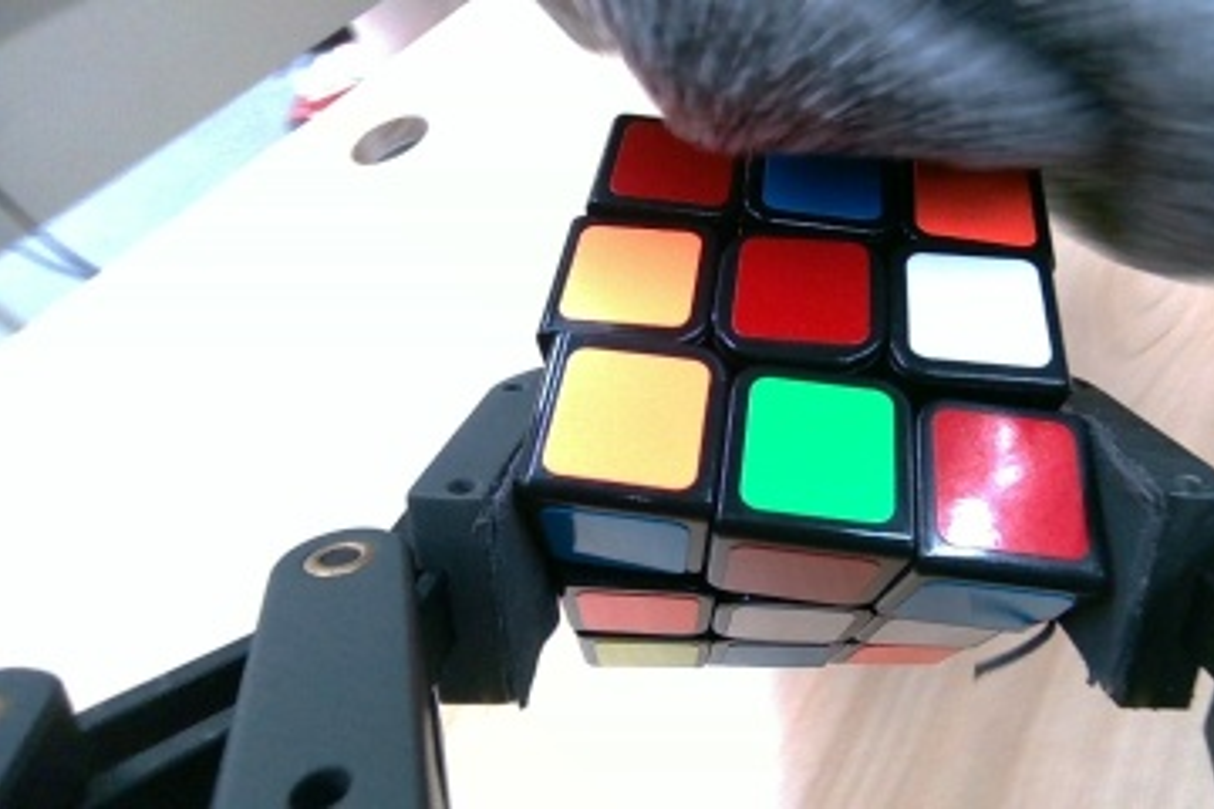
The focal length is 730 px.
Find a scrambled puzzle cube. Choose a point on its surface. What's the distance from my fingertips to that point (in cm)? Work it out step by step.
Where the fingertips would meet: pixel (776, 417), depth ~ 11.2 cm
Scrambled puzzle cube: pixel (807, 419), depth ~ 7.9 cm
Ahead = object depth - fingertip depth = 7.9 - 11.2 = -3.3 cm
Right of the fingertips ~ 0.1 cm
Down from the fingertips ~ 0.0 cm
Distance = sqrt(ahead**2 + right**2 + down**2) = sqrt((-3.3)**2 + 0.1**2 + 0.0**2) = 3.3 cm
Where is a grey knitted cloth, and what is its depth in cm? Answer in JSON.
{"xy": [1074, 102], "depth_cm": 9.8}
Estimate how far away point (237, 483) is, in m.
0.27
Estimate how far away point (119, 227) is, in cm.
129.9
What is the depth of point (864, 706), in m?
0.17
